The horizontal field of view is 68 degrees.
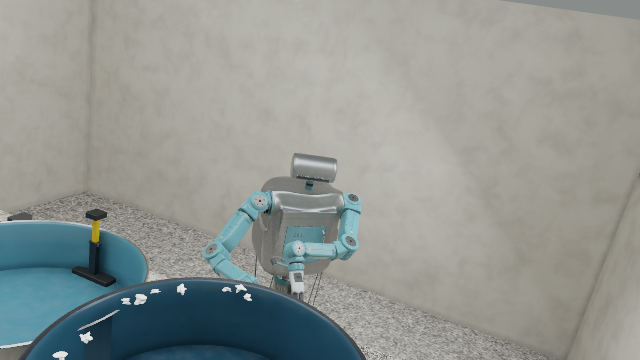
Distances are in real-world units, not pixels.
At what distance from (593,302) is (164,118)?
12.220ft

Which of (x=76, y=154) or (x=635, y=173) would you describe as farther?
(x=76, y=154)

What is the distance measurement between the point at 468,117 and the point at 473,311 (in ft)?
4.853

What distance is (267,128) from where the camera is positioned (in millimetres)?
3930

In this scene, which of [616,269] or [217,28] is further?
[217,28]

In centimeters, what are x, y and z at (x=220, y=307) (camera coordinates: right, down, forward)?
(-36.3, 46.6, 171.9)

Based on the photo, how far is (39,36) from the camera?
3939 mm

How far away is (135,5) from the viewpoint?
4161 mm

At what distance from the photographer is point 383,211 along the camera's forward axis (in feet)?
12.146

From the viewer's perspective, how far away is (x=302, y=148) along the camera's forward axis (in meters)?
3.849

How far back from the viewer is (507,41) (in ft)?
10.261

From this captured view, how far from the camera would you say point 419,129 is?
11.365ft

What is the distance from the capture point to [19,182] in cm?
412.8

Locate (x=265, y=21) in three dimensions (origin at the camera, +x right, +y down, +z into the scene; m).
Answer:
(-0.433, -1.258, 3.737)

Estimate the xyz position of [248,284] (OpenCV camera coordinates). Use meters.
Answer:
(-0.259, 0.378, 1.702)

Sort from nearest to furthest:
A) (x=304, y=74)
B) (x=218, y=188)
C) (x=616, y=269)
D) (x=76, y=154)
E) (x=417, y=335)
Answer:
(x=616, y=269) < (x=417, y=335) < (x=304, y=74) < (x=218, y=188) < (x=76, y=154)

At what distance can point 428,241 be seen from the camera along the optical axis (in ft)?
11.867

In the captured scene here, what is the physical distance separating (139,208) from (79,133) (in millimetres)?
926

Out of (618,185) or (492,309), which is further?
(492,309)

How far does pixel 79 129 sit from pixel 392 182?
10.128 feet

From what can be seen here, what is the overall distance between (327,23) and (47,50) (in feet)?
8.021

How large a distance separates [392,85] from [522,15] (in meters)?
0.959

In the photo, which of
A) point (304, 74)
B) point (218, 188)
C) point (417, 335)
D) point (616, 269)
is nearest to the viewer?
point (616, 269)
